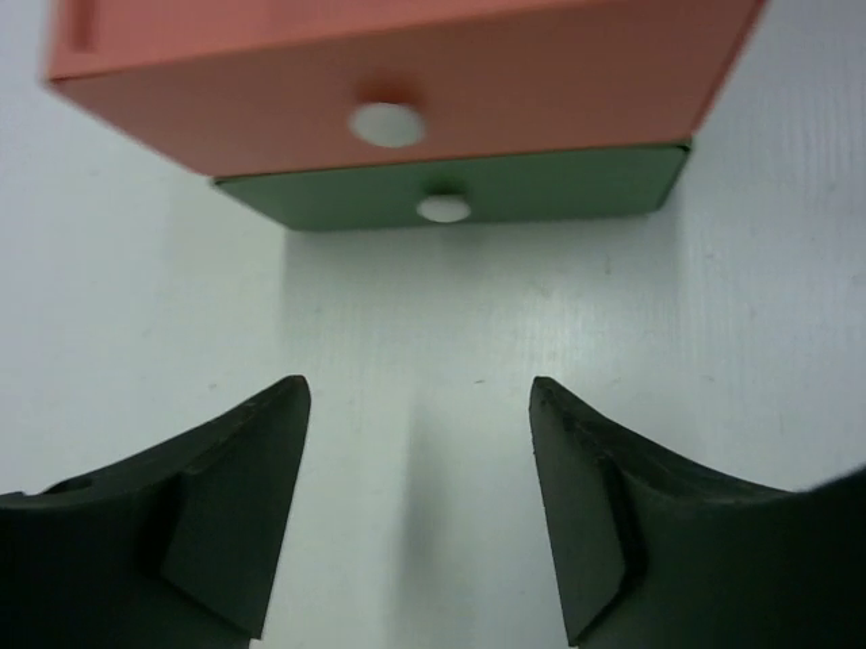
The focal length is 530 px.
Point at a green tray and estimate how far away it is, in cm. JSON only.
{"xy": [624, 181], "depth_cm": 20.5}
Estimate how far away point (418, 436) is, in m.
0.255
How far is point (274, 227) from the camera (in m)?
0.289
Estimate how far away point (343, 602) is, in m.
0.253
